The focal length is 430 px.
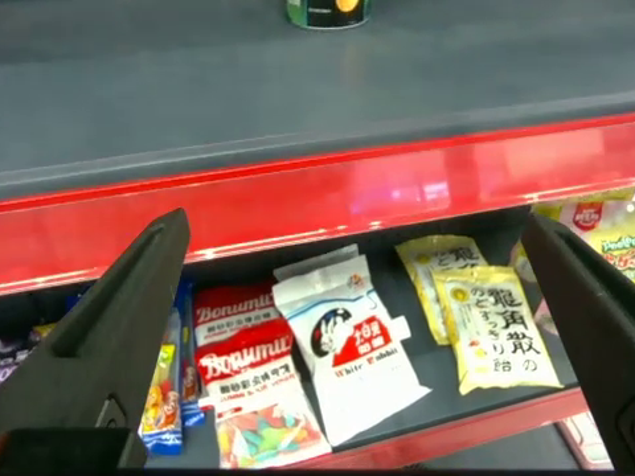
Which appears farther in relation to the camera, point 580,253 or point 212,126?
point 212,126

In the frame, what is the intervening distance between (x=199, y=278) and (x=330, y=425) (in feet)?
0.956

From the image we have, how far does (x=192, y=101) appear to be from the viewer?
0.795ft

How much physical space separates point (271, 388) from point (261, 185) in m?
0.387

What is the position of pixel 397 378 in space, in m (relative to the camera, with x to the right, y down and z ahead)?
(0.101, 0.178, 0.547)

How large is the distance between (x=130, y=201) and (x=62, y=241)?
34 millimetres

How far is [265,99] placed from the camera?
240mm

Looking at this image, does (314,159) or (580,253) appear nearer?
(580,253)

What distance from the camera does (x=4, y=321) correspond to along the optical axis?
61.6 cm

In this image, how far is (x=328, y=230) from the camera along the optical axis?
213mm

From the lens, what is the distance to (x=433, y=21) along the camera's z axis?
340mm

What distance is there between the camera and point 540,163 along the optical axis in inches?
8.87

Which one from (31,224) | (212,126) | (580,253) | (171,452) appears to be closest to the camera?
(580,253)

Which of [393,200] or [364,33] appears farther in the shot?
[364,33]

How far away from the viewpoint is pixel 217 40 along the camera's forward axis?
0.313m

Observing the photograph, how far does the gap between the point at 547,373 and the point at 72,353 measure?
60.8cm

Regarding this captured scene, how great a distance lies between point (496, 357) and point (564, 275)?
507 millimetres

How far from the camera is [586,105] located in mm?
225

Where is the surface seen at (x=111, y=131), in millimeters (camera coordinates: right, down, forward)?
(-102, -53, 218)

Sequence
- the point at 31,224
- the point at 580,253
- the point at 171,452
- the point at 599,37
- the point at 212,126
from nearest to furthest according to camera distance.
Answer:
the point at 580,253 < the point at 31,224 < the point at 212,126 < the point at 599,37 < the point at 171,452

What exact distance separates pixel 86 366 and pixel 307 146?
144 millimetres

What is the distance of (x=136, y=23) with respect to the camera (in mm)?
347

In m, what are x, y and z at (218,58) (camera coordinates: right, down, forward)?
(-0.064, -0.117, 0.288)
